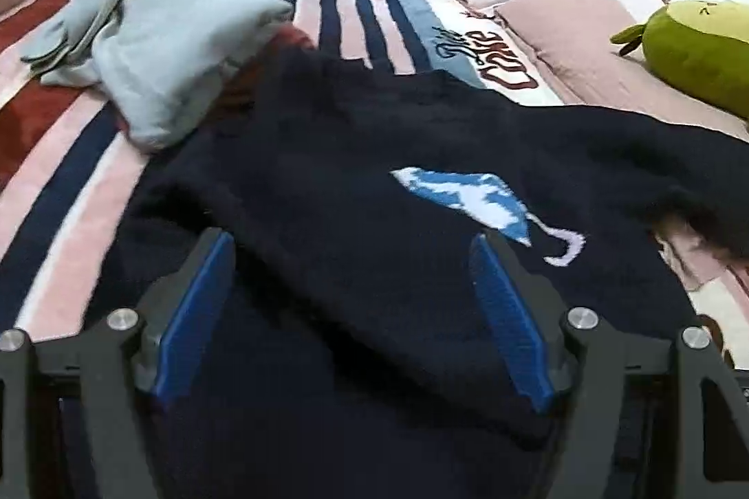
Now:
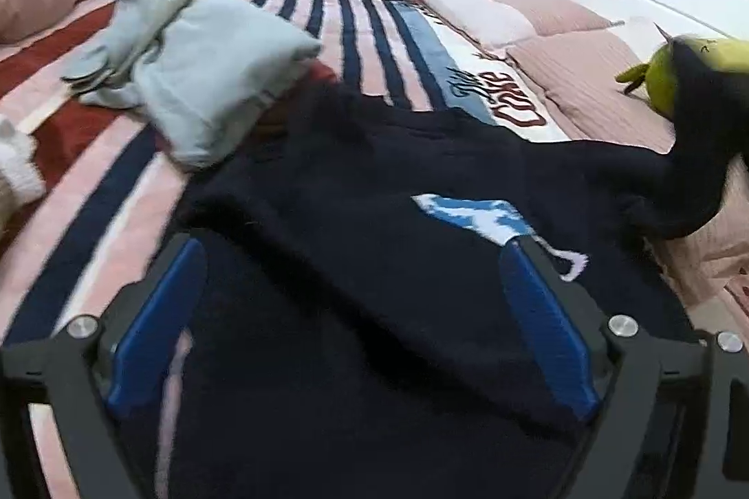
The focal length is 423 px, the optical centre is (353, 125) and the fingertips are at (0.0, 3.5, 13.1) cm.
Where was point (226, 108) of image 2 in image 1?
[186, 82]
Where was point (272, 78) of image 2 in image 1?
[235, 44]
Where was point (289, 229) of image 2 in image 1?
[250, 217]
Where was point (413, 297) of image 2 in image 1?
[389, 293]
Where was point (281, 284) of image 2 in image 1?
[242, 281]
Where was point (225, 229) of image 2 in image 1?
[181, 220]
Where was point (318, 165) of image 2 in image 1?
[288, 140]
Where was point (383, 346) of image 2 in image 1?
[347, 345]
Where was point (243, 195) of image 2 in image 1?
[202, 180]
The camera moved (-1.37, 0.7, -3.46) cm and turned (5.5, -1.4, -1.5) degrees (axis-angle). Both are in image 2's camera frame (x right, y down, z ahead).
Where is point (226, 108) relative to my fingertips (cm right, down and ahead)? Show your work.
Same point in image 1: (186, 82)
Lens distortion: too large to triangulate
Depth by eye: about 35.0 cm
Right of the camera: about -10.9 cm
Down from the camera: about -1.4 cm
Offset = (right, down, depth) - fingertips = (-10.9, -1.4, 35.0) - (0.0, 3.5, 13.1) = (-10.9, -4.9, 21.9) cm
Between the fingers? no
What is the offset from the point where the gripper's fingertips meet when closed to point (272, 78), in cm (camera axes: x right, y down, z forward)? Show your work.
Same point in image 1: (235, 44)
Lens distortion: too large to triangulate
Depth by eye: about 37.8 cm
Right of the camera: about -7.4 cm
Down from the camera: about -4.3 cm
Offset = (right, down, depth) - fingertips = (-7.4, -4.3, 37.8) - (0.0, 3.5, 13.1) = (-7.4, -7.8, 24.7) cm
Between the fingers? no
